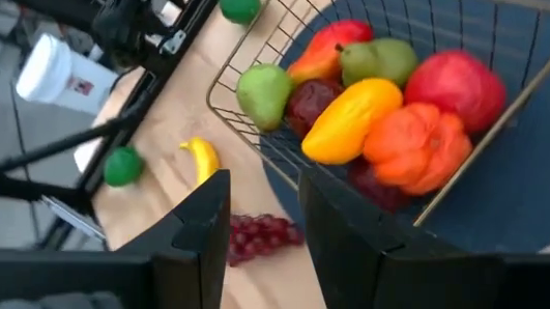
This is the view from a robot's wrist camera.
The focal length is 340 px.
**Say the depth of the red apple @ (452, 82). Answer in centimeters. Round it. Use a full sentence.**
The red apple @ (452, 82) sits 29 centimeters from the camera.

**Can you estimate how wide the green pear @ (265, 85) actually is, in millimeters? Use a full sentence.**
To grasp the green pear @ (265, 85), the gripper must open about 65 millimeters.

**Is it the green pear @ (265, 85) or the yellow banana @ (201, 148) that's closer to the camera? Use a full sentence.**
Comparing the green pear @ (265, 85) with the yellow banana @ (201, 148), the nearer to the camera is the green pear.

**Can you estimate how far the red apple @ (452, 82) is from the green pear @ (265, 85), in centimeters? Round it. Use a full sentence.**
The segment joining the green pear @ (265, 85) and the red apple @ (452, 82) has a length of 19 centimeters.

